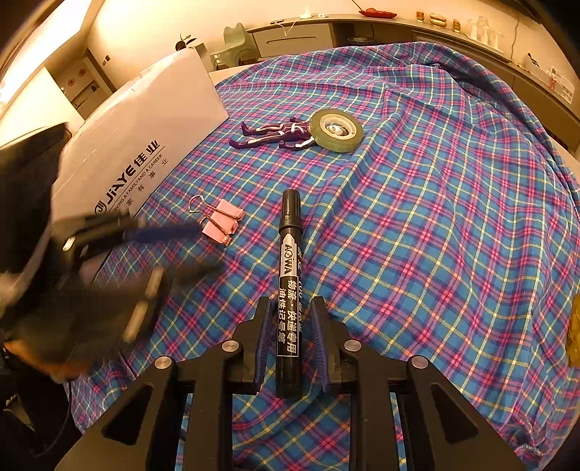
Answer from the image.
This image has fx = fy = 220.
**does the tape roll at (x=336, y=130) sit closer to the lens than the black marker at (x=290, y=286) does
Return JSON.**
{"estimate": false}

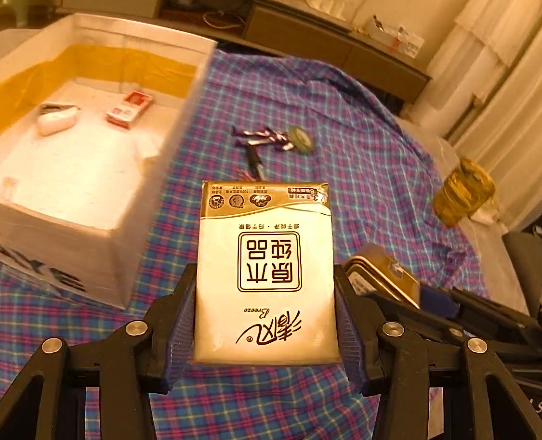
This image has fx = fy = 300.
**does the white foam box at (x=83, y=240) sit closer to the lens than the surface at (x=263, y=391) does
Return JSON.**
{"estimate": true}

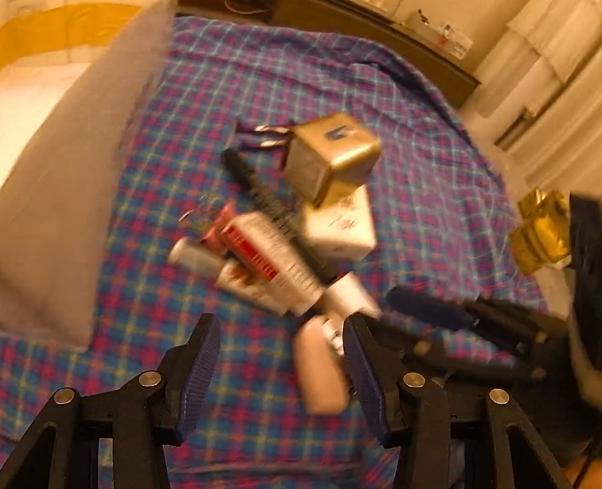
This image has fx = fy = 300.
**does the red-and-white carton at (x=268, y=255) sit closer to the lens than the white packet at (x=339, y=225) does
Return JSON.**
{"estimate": true}

